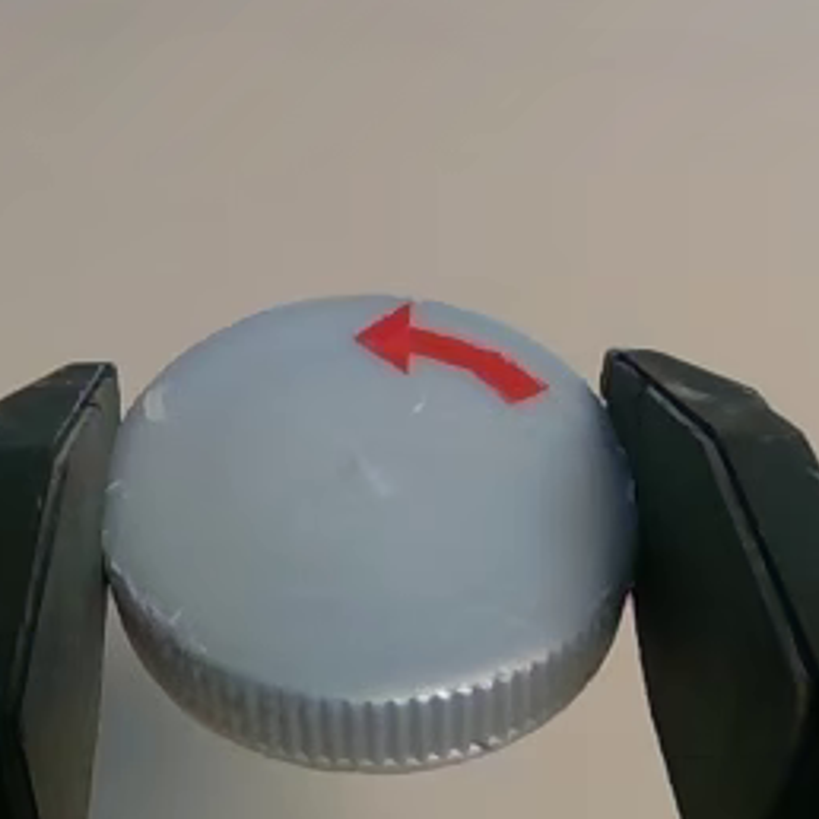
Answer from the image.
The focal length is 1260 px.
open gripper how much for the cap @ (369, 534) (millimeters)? approx. 48 mm
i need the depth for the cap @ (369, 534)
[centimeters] approx. 11.1 cm
